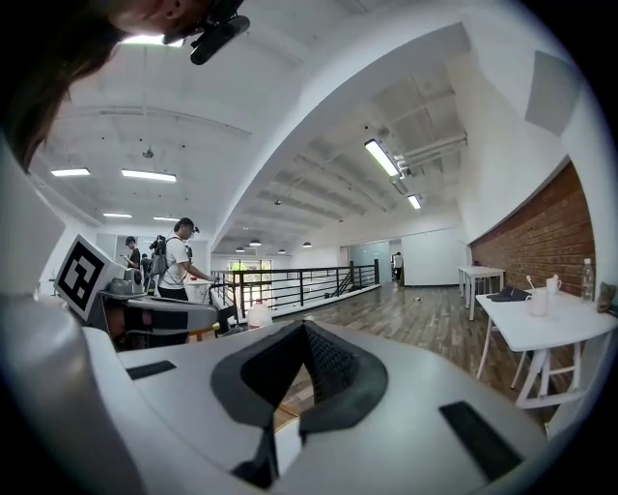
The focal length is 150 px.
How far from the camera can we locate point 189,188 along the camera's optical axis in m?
3.68

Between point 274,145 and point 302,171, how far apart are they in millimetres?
2677

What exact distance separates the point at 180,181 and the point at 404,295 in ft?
25.18

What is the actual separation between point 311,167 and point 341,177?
1.04m

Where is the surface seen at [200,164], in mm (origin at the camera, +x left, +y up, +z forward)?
(2620, 2128, 2829)

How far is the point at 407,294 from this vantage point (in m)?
3.99

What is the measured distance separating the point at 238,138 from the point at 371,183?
379.6cm

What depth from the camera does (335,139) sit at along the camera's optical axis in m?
2.46

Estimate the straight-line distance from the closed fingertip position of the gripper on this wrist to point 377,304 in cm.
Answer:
401.5

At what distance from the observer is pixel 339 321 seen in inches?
99.43

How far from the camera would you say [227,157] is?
9.002 feet

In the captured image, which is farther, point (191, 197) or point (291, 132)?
point (191, 197)

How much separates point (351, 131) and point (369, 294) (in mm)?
4690

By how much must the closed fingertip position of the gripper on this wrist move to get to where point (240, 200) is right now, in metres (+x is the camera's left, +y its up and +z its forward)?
(1.072, 0.881, 2.120)

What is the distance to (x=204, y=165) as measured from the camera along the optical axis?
113.52 inches

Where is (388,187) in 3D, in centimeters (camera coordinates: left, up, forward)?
(-273.3, 209.2, 419.6)

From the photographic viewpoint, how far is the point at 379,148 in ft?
6.34

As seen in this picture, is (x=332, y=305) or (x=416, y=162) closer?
(x=416, y=162)

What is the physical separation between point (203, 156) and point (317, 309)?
4.53 m

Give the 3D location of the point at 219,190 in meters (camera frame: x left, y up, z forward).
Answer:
(2.778, 1.919, 4.093)

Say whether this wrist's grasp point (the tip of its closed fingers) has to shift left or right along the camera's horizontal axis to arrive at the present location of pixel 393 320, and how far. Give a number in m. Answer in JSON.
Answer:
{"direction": "right", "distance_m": 1.578}

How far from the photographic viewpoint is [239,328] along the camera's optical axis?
203.8 centimetres

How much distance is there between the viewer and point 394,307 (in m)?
2.91

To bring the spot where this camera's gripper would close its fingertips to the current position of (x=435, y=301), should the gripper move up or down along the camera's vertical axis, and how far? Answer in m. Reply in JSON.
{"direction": "down", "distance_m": 1.198}

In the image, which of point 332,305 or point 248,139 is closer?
point 248,139

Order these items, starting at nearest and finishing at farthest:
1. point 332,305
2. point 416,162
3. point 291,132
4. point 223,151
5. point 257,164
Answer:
point 291,132
point 257,164
point 416,162
point 223,151
point 332,305

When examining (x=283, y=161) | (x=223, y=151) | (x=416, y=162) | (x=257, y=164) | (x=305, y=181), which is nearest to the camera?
(x=283, y=161)
